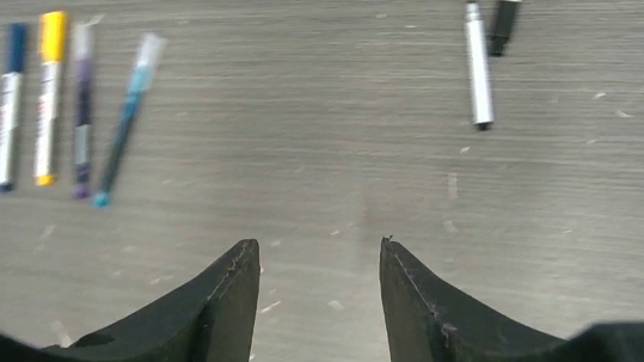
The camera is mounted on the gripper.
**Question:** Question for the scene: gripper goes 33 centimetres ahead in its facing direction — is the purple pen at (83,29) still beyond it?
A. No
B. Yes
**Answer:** A

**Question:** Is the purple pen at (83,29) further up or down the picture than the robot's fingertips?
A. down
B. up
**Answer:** B

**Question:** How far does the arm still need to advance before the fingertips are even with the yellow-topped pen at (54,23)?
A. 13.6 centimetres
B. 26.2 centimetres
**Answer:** B

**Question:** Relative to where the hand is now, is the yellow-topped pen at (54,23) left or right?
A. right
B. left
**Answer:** B

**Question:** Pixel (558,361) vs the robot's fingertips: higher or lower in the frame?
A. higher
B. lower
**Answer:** B

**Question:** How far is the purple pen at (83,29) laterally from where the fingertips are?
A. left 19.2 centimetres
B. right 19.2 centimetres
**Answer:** A

